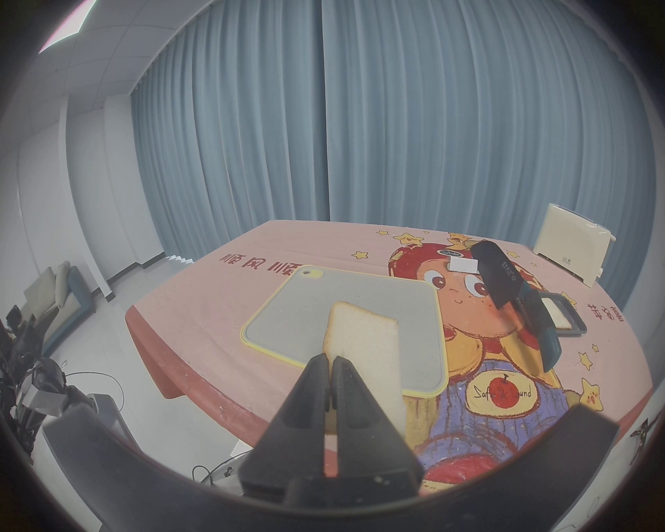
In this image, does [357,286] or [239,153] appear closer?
[357,286]

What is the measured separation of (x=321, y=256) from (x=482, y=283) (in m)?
0.33

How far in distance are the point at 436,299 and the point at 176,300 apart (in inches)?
18.47

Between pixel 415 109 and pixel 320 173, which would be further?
pixel 320 173

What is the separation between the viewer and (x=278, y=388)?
0.16 m

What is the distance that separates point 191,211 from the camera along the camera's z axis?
159.8cm

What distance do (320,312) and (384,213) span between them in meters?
0.94

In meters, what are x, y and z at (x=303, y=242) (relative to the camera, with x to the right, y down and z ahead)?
(-0.074, -0.061, 0.469)

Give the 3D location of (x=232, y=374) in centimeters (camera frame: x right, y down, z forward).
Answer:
(-11.3, 12.3, 17.0)

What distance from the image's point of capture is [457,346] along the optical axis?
18.3 cm

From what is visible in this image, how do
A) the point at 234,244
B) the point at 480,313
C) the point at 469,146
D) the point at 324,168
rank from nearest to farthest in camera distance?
the point at 480,313 → the point at 234,244 → the point at 469,146 → the point at 324,168

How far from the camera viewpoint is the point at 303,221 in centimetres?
63.2

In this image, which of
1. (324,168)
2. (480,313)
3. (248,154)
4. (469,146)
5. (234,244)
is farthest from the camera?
(248,154)

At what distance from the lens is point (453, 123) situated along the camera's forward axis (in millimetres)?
644

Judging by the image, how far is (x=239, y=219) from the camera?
141.4 centimetres

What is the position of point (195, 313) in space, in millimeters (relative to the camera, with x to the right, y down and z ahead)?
(-228, 80, 253)

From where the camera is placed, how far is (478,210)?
0.81m

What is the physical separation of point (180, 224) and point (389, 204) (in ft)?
7.78

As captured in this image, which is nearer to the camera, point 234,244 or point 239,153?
point 234,244

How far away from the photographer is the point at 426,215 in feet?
3.08

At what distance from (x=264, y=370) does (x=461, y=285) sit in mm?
333

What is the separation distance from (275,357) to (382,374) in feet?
0.47

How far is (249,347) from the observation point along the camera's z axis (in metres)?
0.20
